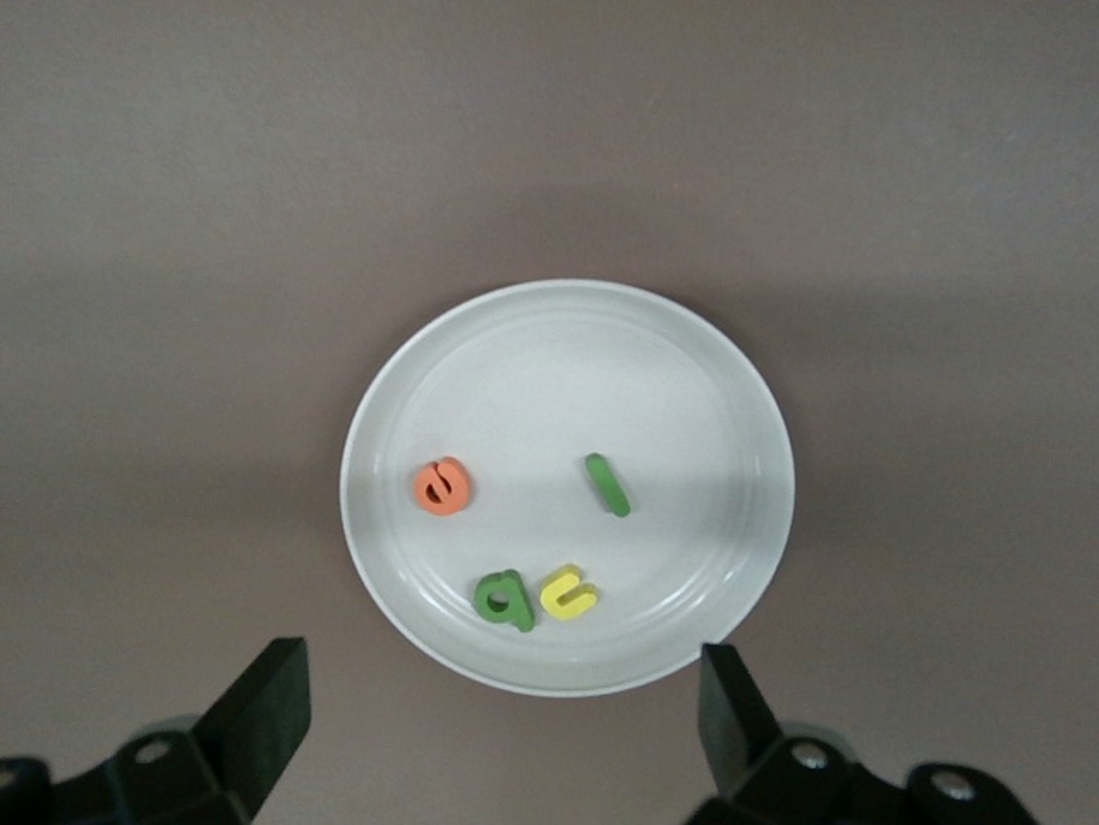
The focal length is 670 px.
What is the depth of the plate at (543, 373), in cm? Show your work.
True size ≈ 19.5 cm
Opposite edges: (340, 488), (792, 488)
Apparent size = 792 − 340 = 452 px
Depth = focal length × true size / apparent size = 670 × 19.5 / 452 = 28.9 cm
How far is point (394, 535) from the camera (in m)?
0.309
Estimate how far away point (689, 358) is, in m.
0.285
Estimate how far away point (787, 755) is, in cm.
10.4
